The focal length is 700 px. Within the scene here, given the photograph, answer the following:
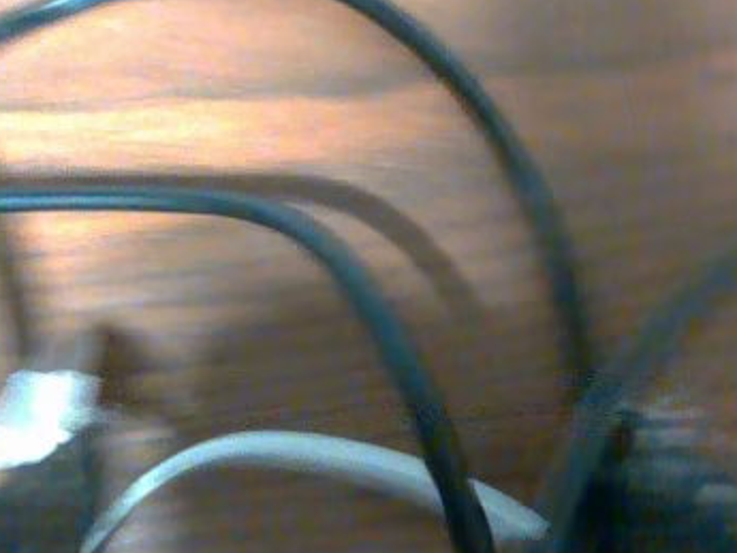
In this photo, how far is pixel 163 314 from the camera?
0.123 m

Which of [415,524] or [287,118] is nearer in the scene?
[415,524]

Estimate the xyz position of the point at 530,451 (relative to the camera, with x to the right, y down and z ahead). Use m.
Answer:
(0.025, 0.027, 0.110)

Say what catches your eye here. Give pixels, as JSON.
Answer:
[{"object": "black cable", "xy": [391, 349]}, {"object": "white cable", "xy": [304, 462]}]

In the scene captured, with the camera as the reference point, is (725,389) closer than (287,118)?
Yes

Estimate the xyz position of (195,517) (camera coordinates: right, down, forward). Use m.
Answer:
(-0.028, 0.039, 0.113)

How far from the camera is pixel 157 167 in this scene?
0.130m

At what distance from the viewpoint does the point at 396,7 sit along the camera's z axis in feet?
0.435

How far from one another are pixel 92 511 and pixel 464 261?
0.069m

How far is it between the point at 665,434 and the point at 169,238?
8.9 cm

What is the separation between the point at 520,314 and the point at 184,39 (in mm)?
85

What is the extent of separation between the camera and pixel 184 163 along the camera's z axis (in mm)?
130

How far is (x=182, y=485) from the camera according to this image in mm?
115

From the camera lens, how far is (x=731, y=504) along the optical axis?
0.105m

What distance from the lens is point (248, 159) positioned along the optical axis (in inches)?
5.04

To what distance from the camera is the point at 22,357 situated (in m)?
0.124

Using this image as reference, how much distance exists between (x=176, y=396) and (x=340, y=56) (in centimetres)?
7.0
